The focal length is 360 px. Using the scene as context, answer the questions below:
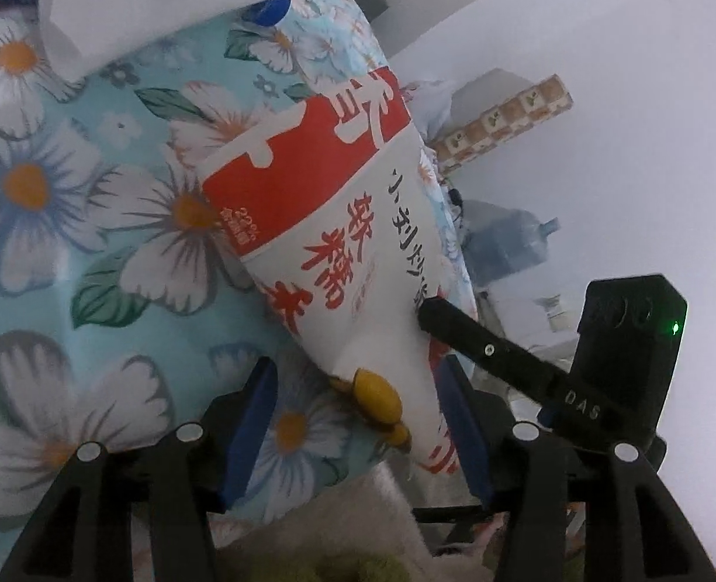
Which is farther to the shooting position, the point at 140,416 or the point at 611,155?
the point at 611,155

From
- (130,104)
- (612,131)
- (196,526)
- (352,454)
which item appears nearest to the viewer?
(196,526)

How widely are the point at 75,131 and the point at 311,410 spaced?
0.475 feet

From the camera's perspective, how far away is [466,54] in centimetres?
131.1

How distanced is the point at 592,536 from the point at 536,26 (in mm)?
1804

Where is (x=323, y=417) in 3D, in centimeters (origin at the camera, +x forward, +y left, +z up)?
(14.5, 1.4, -5.3)

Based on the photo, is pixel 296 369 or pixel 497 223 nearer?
pixel 296 369

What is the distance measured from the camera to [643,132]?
115.3 centimetres

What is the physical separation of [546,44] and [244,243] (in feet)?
6.400

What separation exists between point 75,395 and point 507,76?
2.004 metres

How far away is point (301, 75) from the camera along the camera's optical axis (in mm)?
214

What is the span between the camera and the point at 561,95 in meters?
1.209

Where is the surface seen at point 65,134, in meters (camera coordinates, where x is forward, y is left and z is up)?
(0.089, 0.106, 0.055)

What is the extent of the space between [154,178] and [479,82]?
1942 mm

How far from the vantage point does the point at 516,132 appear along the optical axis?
4.701 ft

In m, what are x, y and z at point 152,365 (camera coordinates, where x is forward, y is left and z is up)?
(0.098, 0.064, -0.024)

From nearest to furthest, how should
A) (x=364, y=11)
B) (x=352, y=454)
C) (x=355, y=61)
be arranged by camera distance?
(x=352, y=454) → (x=355, y=61) → (x=364, y=11)

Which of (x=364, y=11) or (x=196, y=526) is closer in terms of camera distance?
(x=196, y=526)

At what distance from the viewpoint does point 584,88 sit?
1267 millimetres

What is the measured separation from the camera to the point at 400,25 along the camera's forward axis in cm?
116.0

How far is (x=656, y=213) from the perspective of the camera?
1222mm

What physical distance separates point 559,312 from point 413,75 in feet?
4.392

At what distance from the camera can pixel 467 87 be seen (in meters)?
1.628
